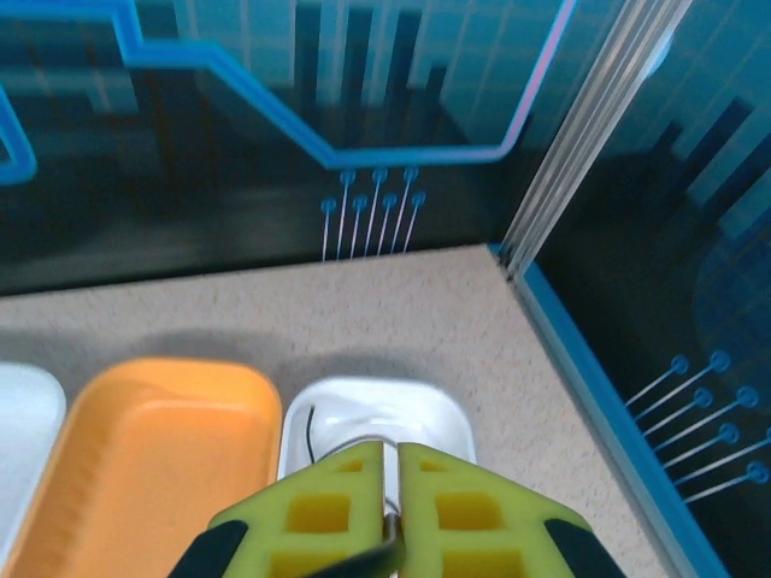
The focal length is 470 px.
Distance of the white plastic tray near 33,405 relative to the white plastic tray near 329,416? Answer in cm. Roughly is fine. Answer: Approx. 26 cm.
